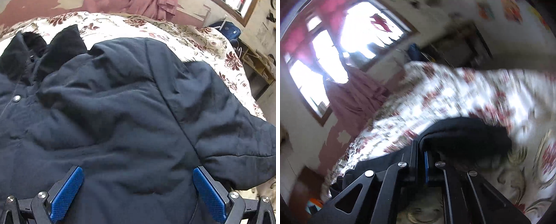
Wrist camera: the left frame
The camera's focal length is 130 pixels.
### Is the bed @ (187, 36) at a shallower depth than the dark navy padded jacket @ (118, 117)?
no

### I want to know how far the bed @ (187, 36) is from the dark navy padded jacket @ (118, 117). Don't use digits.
ninety-four centimetres

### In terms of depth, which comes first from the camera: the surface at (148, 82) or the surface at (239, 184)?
the surface at (239, 184)

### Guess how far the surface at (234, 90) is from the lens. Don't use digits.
fifty-two centimetres

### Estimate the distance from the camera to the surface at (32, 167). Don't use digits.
nine centimetres

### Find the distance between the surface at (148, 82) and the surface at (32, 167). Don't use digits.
fifteen centimetres

